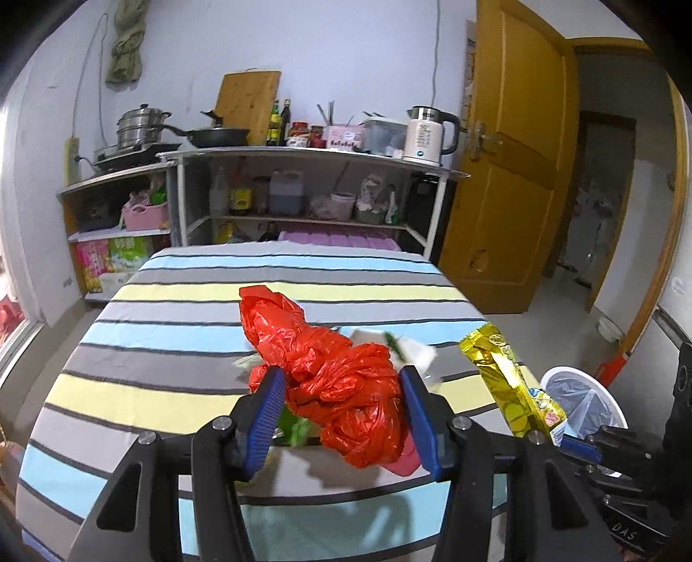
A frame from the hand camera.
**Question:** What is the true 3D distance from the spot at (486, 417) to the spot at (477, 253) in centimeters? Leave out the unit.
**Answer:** 116.2

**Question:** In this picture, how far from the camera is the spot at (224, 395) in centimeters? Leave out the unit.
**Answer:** 21.5

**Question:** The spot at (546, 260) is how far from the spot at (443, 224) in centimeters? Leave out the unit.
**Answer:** 82.9

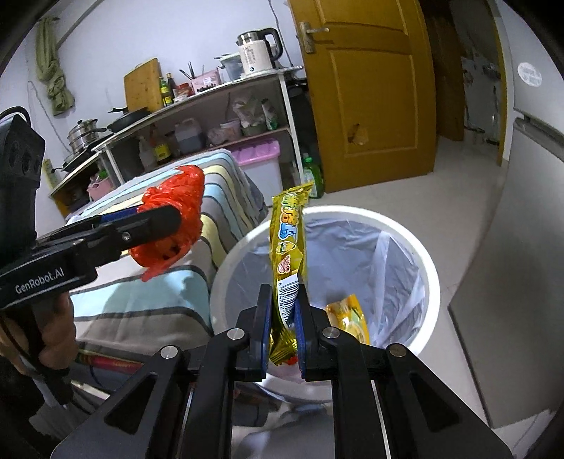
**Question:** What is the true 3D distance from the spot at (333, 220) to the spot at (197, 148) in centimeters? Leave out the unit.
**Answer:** 120.3

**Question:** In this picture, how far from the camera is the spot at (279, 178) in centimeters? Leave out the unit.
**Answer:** 112.5

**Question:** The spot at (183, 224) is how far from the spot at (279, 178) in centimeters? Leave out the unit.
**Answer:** 104.2

